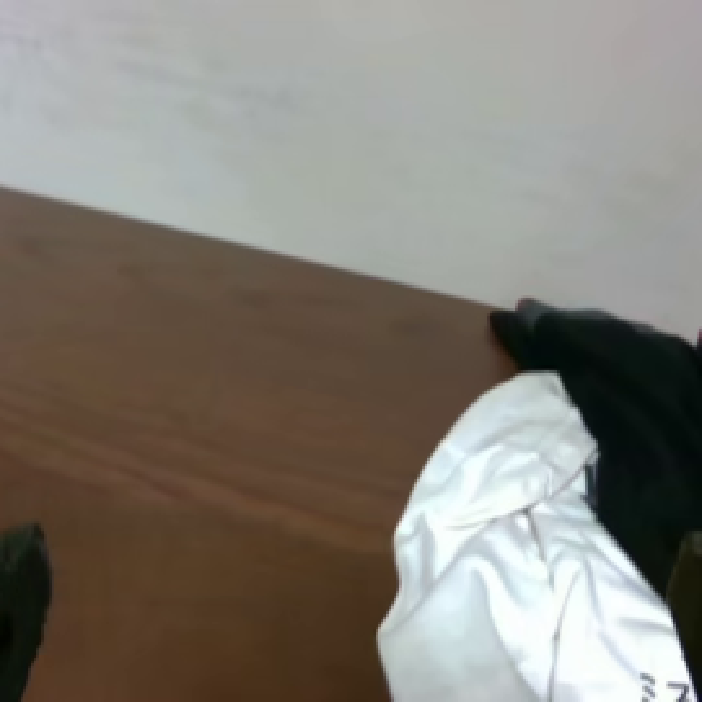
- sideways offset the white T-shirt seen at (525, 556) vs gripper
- Right by 7.9 centimetres.
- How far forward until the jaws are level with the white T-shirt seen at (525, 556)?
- 16.5 centimetres.
